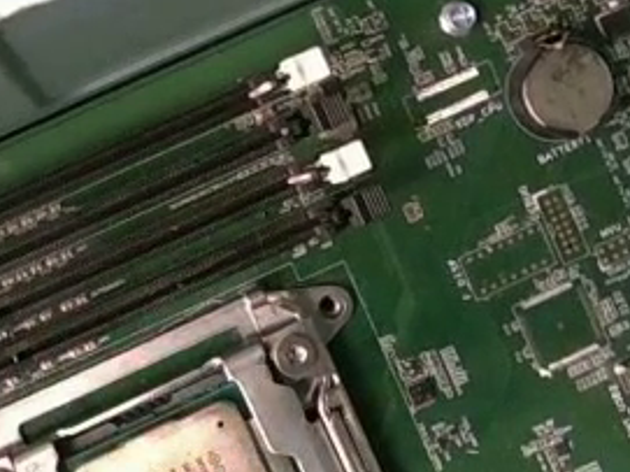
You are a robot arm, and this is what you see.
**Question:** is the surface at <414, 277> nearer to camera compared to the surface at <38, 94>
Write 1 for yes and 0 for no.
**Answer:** 0

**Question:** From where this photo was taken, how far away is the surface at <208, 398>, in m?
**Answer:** 0.199 m

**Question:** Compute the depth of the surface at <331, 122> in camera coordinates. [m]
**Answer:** 0.190 m

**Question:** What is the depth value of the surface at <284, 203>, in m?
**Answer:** 0.202 m

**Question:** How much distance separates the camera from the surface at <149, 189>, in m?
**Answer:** 0.196 m

